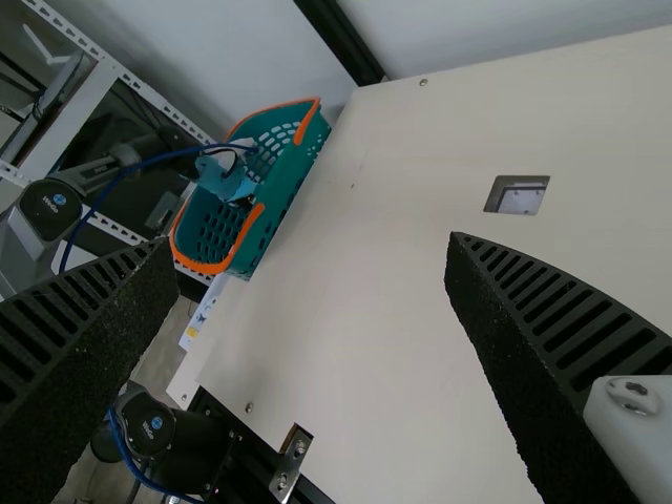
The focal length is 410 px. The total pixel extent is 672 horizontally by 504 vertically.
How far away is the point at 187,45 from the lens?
103.4 cm

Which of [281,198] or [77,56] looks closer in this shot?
[281,198]

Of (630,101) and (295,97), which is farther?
(295,97)

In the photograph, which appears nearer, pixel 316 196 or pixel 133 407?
pixel 133 407

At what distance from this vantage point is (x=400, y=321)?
475 millimetres

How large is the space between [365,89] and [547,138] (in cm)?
38.9

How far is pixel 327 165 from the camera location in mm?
723

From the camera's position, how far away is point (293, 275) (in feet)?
2.10

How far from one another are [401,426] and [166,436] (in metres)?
0.29

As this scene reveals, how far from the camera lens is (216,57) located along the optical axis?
101.5cm

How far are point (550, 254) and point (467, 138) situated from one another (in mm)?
212

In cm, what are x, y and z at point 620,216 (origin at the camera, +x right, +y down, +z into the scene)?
(26.3, -3.2, 37.8)

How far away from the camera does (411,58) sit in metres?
0.72

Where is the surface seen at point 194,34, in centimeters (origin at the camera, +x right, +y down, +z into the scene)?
(-33.6, -51.5, 96.7)

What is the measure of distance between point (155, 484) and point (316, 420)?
0.673 feet

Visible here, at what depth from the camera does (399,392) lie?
0.43m

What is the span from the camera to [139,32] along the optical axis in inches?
42.81

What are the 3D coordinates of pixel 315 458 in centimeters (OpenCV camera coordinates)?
(-2.4, 23.1, 45.8)

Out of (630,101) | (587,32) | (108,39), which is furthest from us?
(108,39)

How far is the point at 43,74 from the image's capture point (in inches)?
46.37

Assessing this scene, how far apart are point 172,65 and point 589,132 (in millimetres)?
1119

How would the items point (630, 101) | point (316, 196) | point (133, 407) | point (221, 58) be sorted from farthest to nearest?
point (221, 58)
point (316, 196)
point (133, 407)
point (630, 101)

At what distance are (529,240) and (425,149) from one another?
0.22m
